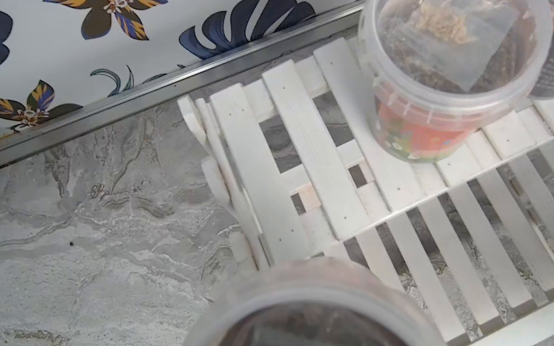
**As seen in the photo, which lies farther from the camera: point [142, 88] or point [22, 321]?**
Point [142, 88].

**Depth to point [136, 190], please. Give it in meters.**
0.523 metres.

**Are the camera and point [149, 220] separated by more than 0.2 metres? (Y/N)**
Y.

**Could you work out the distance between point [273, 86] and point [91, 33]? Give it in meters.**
0.380 metres.

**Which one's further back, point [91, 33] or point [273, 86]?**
Point [91, 33].

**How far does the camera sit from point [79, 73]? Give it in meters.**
0.550 metres.

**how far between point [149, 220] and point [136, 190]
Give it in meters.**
0.045 metres.

